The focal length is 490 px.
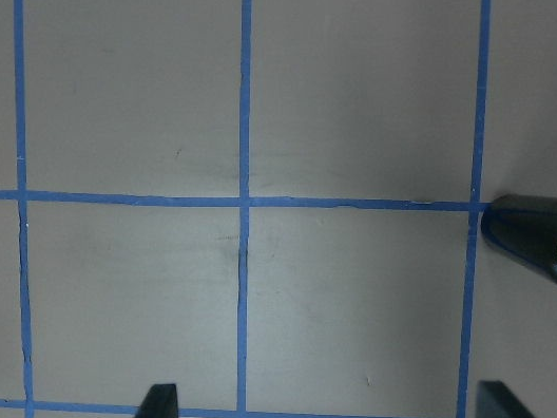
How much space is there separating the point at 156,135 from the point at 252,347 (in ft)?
0.827

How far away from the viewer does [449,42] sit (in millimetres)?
496

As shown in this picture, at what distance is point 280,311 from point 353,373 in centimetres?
10.6

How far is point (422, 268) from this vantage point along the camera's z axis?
0.517 metres

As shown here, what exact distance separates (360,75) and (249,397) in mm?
368

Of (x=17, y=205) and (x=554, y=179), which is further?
(x=17, y=205)

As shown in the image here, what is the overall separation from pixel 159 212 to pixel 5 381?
0.875 ft

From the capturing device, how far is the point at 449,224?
51.2 centimetres

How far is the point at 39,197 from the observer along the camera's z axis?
535mm

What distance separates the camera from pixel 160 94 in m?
0.518

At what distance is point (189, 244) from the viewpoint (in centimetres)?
53.0

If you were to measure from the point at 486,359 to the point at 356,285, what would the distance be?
16.3 centimetres

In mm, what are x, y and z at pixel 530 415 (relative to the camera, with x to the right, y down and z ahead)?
(64, 52, 121)

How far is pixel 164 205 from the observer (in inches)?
20.79

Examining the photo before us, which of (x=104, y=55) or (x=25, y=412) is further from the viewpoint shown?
(x=25, y=412)

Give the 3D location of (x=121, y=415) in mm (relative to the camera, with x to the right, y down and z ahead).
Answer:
(-177, 234, 552)

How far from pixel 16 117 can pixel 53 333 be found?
239 millimetres

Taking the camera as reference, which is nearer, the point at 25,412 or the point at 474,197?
the point at 474,197

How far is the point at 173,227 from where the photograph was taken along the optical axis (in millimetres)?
529

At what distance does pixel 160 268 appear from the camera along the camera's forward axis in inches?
21.04

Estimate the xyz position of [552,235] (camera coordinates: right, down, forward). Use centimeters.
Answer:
(20.7, 2.0, 36.5)
